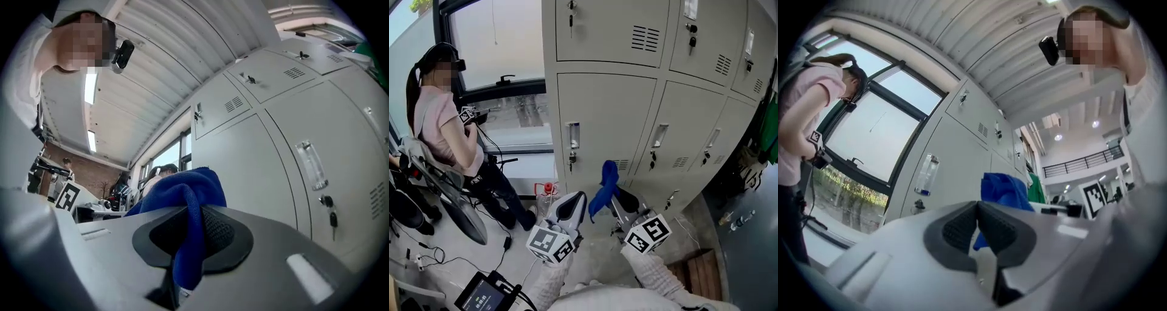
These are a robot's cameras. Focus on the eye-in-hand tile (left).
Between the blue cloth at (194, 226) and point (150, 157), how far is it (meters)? 3.23 meters
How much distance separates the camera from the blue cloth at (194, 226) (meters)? 0.08 meters
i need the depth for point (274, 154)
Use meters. 0.18 meters
